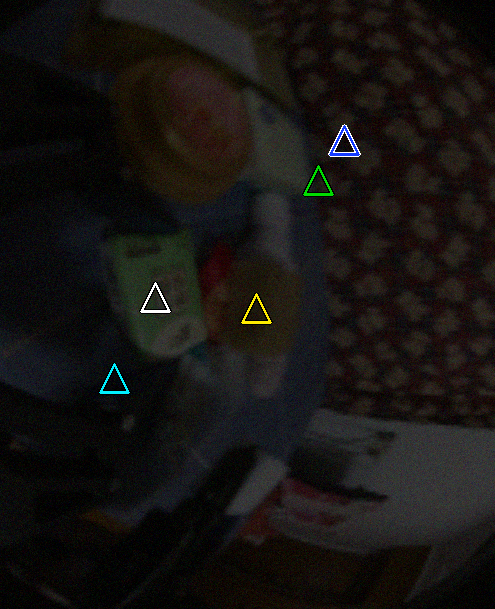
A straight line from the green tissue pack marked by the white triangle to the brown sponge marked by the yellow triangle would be 7.1 cm long.
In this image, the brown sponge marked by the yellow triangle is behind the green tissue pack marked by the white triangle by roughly 4.8 cm.
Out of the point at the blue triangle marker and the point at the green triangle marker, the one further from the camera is the point at the green triangle marker.
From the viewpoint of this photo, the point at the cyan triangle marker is 8.3 cm away.
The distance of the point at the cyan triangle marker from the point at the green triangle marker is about 53.0 cm.
